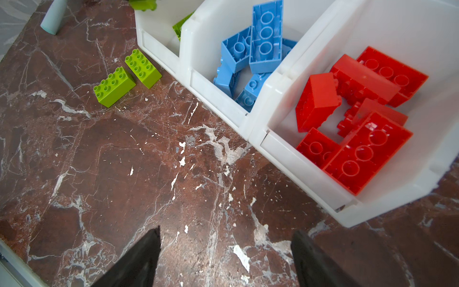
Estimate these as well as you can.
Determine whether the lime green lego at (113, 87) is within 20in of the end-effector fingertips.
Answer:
Yes.
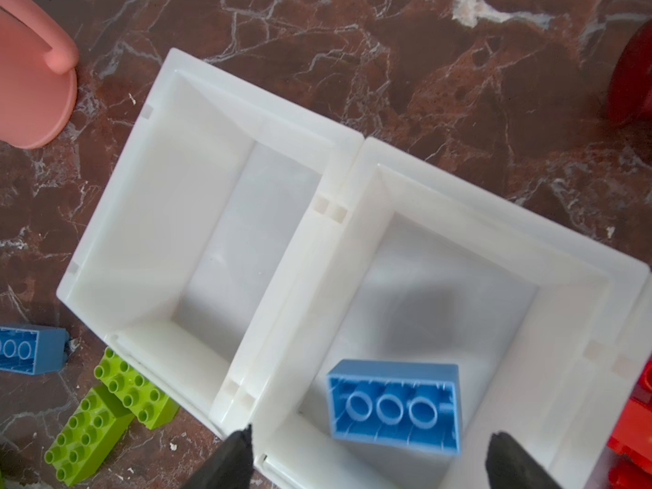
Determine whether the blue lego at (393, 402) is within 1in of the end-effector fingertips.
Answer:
No.
